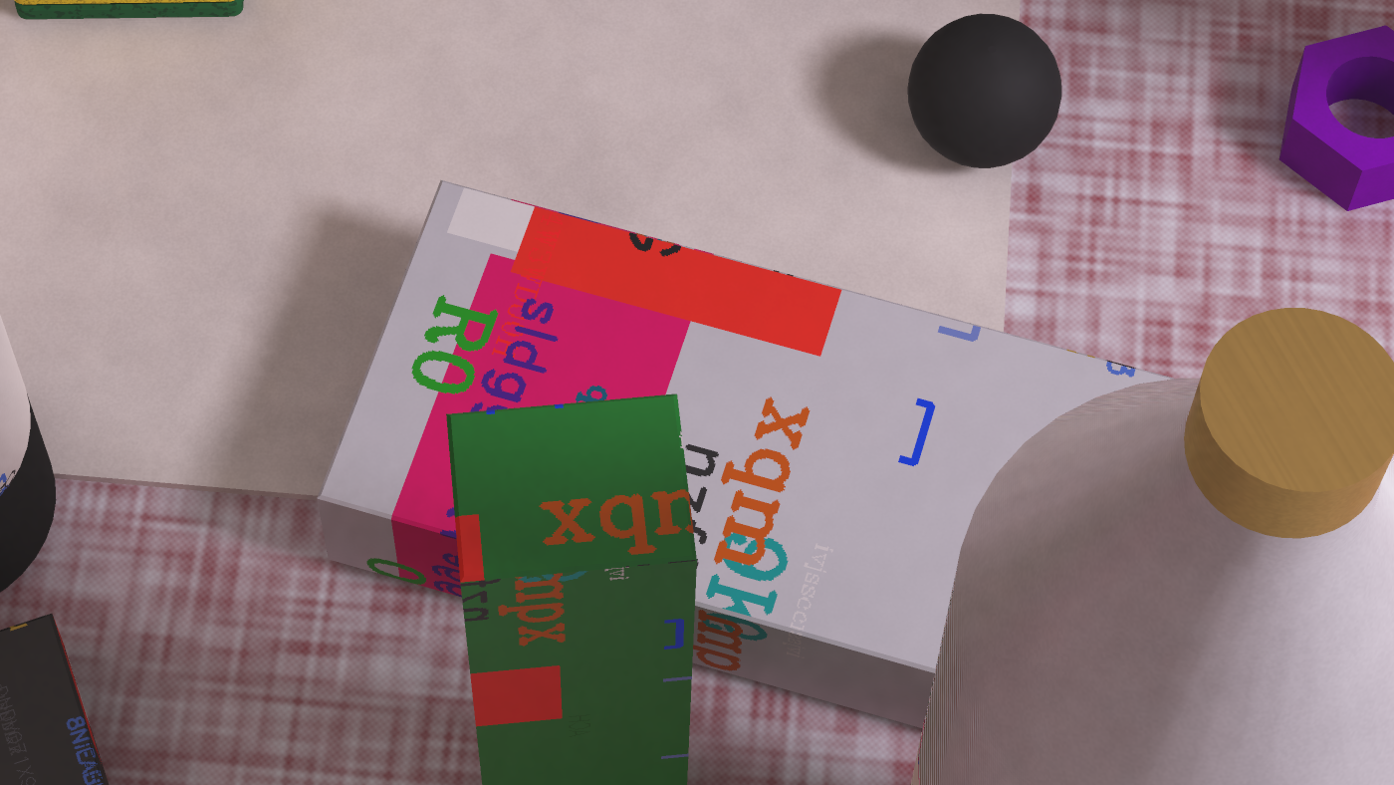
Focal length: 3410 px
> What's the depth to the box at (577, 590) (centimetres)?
63cm
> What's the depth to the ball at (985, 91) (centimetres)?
84cm
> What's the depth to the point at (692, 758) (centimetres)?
80cm
